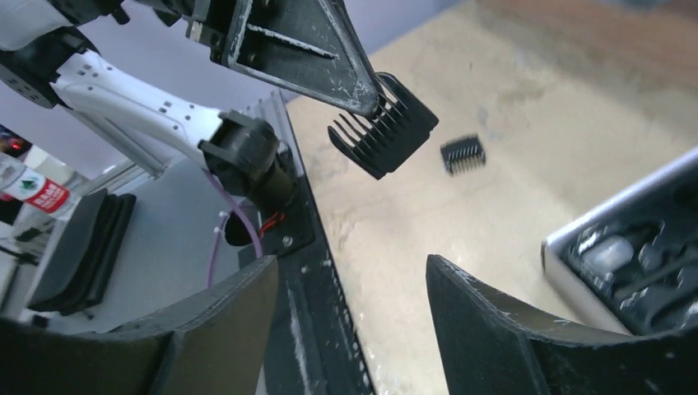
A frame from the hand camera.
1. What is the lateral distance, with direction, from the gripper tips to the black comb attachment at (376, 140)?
right by 1.3 centimeters
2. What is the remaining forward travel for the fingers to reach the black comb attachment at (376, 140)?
7.5 centimeters
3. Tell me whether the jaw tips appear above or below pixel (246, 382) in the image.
above
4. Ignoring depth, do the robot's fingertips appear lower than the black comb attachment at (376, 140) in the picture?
yes
